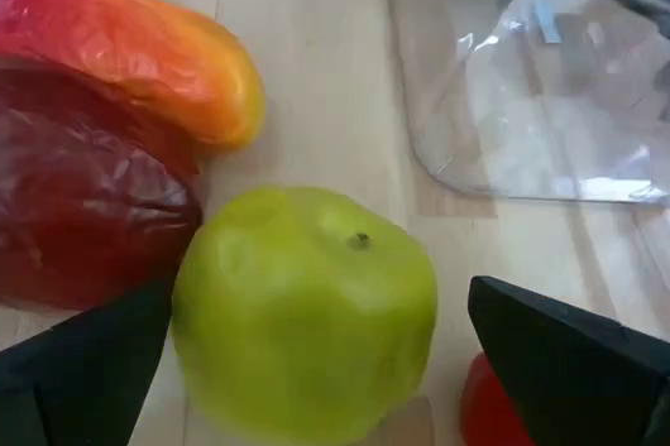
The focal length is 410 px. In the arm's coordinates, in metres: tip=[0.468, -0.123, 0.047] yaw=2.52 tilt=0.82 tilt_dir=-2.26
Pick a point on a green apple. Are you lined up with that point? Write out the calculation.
Green apple: at (305, 307)
Going straight down, the gripper lands at: (326, 295)
Error right in the image ≈ -0.008 m
Error up in the image ≈ -0.008 m
Image right, in the arm's axes = (cos(yaw), sin(yaw)) = (cos(2.52), sin(2.52)) = (-0.813, 0.582)
Image up, in the arm's axes = (-sin(yaw), cos(yaw)) = (-0.582, -0.813)
Move = error right · image right + error up · image up = -0.008 · (-0.813, 0.582) + (-0.008) · (-0.582, -0.813) = (0.011, 0.002) m
Goal = tip + move = (0.468, -0.123) + (0.011, 0.002) = (0.479, -0.121) m
Length of the move = √(0.011² + 0.002²) = 0.011 m
Lined up (within 0.02 m)? 0.011 < 0.02, so yes
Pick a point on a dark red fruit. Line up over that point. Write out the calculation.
Dark red fruit: at (32, 188)
Going straight down, the gripper lands at: (326, 295)
Error right in the image ≈ -0.075 m
Error up in the image ≈ 0.021 m
Image right, in the arm's axes = (cos(yaw), sin(yaw)) = (cos(2.52), sin(2.52)) = (-0.813, 0.582)
Image up, in the arm's axes = (-sin(yaw), cos(yaw)) = (-0.582, -0.813)
Move = error right · image right + error up · image up = -0.075 · (-0.813, 0.582) + 0.021 · (-0.582, -0.813) = (0.049, -0.061) m
Goal = tip + move = (0.468, -0.123) + (0.049, -0.061) = (0.517, -0.184) m
Length of the move = √(0.049² + (-0.061)²) = 0.078 m
Lined up already (within 0.02 m)? 0.078 ≥ 0.02, so no
